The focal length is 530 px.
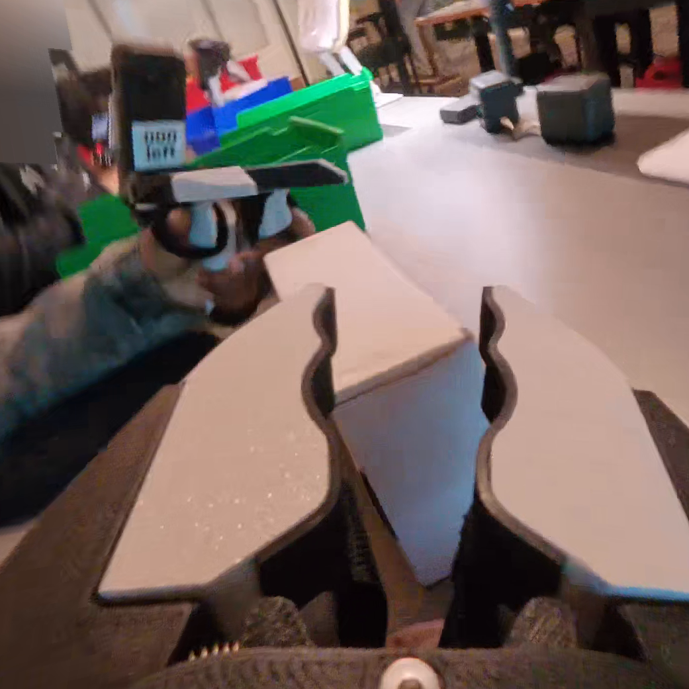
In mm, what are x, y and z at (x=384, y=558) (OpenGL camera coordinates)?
(20, -95, -243)

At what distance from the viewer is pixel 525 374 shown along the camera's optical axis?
3.68 inches

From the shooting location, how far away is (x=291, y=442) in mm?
84

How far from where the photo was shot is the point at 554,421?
83 millimetres

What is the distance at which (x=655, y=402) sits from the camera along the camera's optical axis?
0.09 meters

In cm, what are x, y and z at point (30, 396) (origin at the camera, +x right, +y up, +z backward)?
(-23.2, -3.8, -43.8)

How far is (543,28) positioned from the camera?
7.571ft

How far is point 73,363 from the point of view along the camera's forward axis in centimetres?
43.9

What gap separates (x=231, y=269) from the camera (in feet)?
1.24

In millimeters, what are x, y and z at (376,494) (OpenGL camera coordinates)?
(13, -54, -195)

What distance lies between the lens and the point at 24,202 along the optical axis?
94.6 cm

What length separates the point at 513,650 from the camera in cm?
5.3
